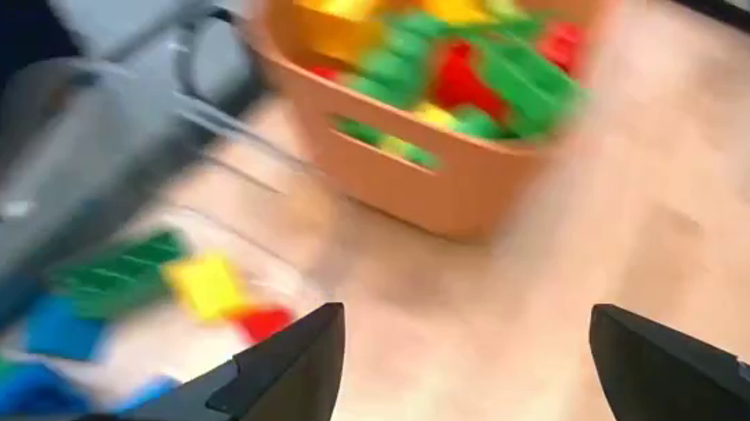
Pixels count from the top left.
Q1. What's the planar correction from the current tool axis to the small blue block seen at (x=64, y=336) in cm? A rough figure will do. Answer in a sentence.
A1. You point straight at the small blue block seen at (x=64, y=336) after moving 20 centimetres left and 6 centimetres down.

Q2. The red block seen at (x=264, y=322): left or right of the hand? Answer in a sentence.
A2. Horizontally, the red block seen at (x=264, y=322) is offset from the gripper to the left.

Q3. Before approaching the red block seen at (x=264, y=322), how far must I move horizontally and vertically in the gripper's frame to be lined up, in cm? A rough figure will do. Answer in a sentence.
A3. To line the gripper up with the red block seen at (x=264, y=322) in its own frame, it should move 10 centimetres left and 7 centimetres down.

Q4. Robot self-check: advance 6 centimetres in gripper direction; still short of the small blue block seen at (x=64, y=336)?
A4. Yep

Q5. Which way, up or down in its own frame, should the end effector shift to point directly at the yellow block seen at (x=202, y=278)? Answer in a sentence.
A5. To aim directly at the yellow block seen at (x=202, y=278), the end effector must shift, in its own frame, down.

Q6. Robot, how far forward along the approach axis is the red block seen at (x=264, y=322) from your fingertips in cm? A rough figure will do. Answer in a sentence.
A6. Only counting the approach direction, the red block seen at (x=264, y=322) is forward of the fingertip plane by 13 centimetres.

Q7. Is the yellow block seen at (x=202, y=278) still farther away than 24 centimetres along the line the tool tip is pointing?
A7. Nope

